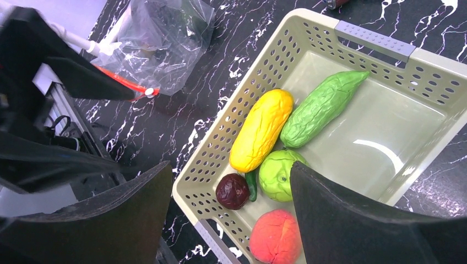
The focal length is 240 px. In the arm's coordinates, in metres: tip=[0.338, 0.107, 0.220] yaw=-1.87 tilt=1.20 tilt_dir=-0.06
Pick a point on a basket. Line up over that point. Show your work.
Basket: pixel (375, 148)
Going straight down, the gripper lands at: (307, 182)
Gap right in the image ≈ 0.085 m
Gap up in the image ≈ 0.037 m
Image right, in the arm's axes = (cos(yaw), sin(yaw)) = (cos(-1.87), sin(-1.87)) = (-0.295, -0.956)
Image up, in the arm's axes = (-sin(yaw), cos(yaw)) = (0.956, -0.295)
Move = gap right × image right + gap up × image up = 0.085 × (-0.295, -0.956) + 0.037 × (0.956, -0.295) = (0.010, -0.092) m
Target = tip + move = (0.338, 0.107) + (0.010, -0.092) = (0.348, 0.015) m
Length of the move = √(0.010² + (-0.092)²) = 0.093 m
Lined up already (within 0.02 m)? 0.093 ≥ 0.02, so no
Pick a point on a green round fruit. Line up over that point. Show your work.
Green round fruit: pixel (276, 166)
Going straight down, the gripper lands at: (307, 182)
Gap right in the image ≈ -0.021 m
Gap up in the image ≈ 0.016 m
Image right, in the arm's axes = (cos(yaw), sin(yaw)) = (cos(-1.87), sin(-1.87)) = (-0.295, -0.956)
Image up, in the arm's axes = (-sin(yaw), cos(yaw)) = (0.956, -0.295)
Move = gap right × image right + gap up × image up = -0.021 × (-0.295, -0.956) + 0.016 × (0.956, -0.295) = (0.021, 0.015) m
Target = tip + move = (0.338, 0.107) + (0.021, 0.015) = (0.359, 0.122) m
Length of the move = √(0.021² + 0.015²) = 0.026 m
Lined up already (within 0.02 m)? 0.026 ≥ 0.02, so no
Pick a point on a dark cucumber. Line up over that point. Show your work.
Dark cucumber: pixel (250, 175)
Going straight down, the gripper lands at: (307, 182)
Gap right in the image ≈ -0.070 m
Gap up in the image ≈ 0.010 m
Image right, in the arm's axes = (cos(yaw), sin(yaw)) = (cos(-1.87), sin(-1.87)) = (-0.295, -0.956)
Image up, in the arm's axes = (-sin(yaw), cos(yaw)) = (0.956, -0.295)
Move = gap right × image right + gap up × image up = -0.070 × (-0.295, -0.956) + 0.010 × (0.956, -0.295) = (0.030, 0.064) m
Target = tip + move = (0.338, 0.107) + (0.030, 0.064) = (0.368, 0.171) m
Length of the move = √(0.030² + 0.064²) = 0.071 m
Lined up already (within 0.02 m)? 0.071 ≥ 0.02, so no
